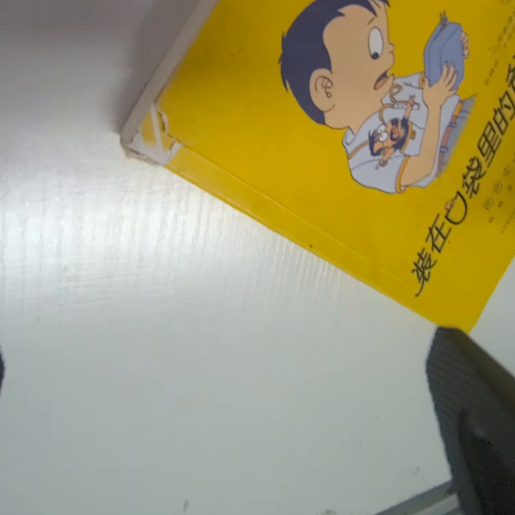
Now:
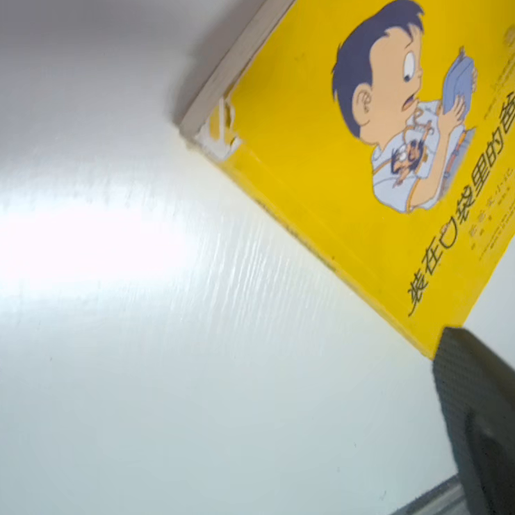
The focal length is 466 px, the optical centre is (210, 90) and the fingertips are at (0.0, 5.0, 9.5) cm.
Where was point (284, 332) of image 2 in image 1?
[273, 314]
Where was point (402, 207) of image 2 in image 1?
[391, 188]
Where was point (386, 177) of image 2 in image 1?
[365, 160]
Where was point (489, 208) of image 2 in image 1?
[507, 177]
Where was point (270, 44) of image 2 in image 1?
[197, 46]
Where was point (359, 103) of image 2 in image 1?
[318, 89]
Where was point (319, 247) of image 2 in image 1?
[293, 236]
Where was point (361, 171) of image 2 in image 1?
[332, 157]
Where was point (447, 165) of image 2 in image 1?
[442, 139]
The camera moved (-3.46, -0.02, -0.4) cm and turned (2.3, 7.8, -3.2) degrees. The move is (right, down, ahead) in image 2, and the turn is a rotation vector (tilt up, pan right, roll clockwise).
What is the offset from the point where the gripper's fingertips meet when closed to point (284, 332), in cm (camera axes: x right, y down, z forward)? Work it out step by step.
Same point in image 1: (273, 314)
Lens distortion: small
Without the rotation = (273, 314) rotated by (-2.3, -7.8, 3.2) degrees = (197, 337)
Shift in x = 197 - 284 = -87 px
Pixels from centre = 197 - 210 = -13 px
Depth = (focal length * move right - pixels from centre * move ahead) / shift = (466 * (-3.46) - (-13) * (-0.4)) / (-87) = (-1612.36 - 5.2) / (-87) = -1617.56 / (-87) = 18.6 cm
Right of the camera: about 3.0 cm
Down from the camera: about 9.1 cm
Offset = (right, down, depth) - fingertips = (3.0, 9.1, 18.6) - (0.0, 5.0, 9.5) = (3.0, 4.1, 9.1) cm
Would the fingertips close on that exact spot? no
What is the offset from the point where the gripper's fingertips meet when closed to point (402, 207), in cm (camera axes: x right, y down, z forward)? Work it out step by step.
Same point in image 1: (391, 188)
Lens distortion: small
Without the rotation = (391, 188) rotated by (-2.3, -7.8, 3.2) degrees = (317, 211)
Shift in x = 317 - 402 = -85 px
Pixels from centre = 317 - 210 = 107 px
Depth = (focal length * move right - pixels from centre * move ahead) / shift = (466 * (-3.46) - 107 * (-0.4)) / (-85) = (-1612.36 - (-42.8)) / (-85) = -1569.56 / (-85) = 18.5 cm
Right of the camera: about 7.6 cm
Down from the camera: about 4.4 cm
Offset = (right, down, depth) - fingertips = (7.6, 4.4, 18.5) - (0.0, 5.0, 9.5) = (7.6, -0.6, 9.0) cm
Would the fingertips close on that exact spot? no
